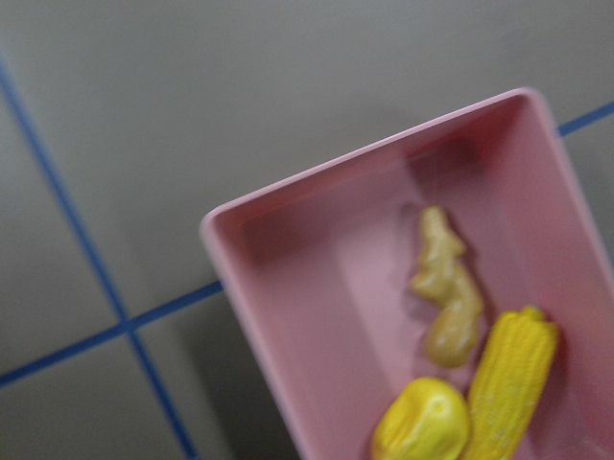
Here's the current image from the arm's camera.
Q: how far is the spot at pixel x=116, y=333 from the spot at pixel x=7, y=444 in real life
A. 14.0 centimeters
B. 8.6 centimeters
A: A
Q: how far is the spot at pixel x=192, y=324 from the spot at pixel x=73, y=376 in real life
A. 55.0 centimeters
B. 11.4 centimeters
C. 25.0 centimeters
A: B
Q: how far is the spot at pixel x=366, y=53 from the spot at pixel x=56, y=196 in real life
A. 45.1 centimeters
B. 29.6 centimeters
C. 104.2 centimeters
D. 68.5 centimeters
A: B
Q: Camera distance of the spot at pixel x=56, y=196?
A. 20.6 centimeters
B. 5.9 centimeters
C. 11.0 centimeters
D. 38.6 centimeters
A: D
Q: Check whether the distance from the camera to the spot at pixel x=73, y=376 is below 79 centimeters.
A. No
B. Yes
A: B
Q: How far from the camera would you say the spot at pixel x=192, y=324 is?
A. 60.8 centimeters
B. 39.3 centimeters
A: B
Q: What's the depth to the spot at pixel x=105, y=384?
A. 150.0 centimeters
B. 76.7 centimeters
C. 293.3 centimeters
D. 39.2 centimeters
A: D
